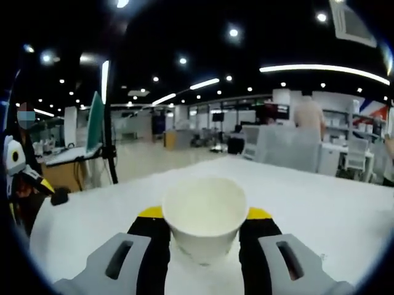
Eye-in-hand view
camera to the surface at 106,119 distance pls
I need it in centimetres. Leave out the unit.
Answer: 50.5
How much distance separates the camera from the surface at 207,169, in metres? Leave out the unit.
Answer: 0.706
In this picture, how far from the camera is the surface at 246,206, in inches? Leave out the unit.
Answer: 3.1
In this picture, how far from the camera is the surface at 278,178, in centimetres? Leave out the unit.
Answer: 54.9
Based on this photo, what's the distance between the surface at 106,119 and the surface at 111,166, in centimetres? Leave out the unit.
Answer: 24.2
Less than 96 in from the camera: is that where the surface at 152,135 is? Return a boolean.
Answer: False
